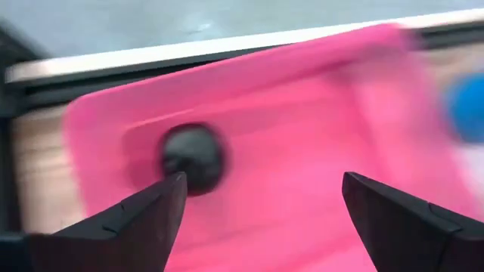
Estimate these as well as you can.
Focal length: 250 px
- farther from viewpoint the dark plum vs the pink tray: The pink tray.
